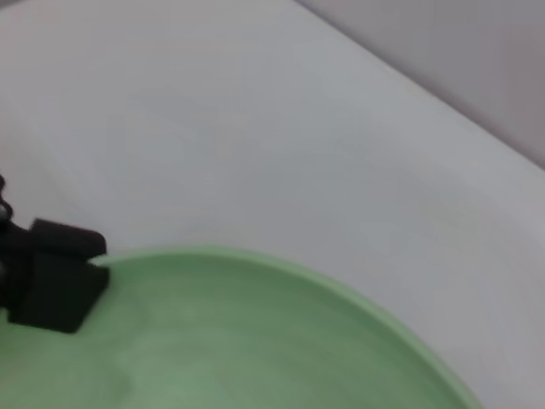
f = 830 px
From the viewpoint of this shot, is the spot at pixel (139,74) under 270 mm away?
nope
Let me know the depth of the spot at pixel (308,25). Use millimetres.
600 mm from the camera.
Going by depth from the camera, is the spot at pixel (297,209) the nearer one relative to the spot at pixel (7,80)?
yep
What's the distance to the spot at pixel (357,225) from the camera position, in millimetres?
Roughly 455 mm.
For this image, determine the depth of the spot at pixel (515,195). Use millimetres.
About 463 mm from the camera.
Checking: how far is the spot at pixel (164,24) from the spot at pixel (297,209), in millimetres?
Best guess: 219 mm.
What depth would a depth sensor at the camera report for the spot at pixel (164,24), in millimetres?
I'd say 612 mm.
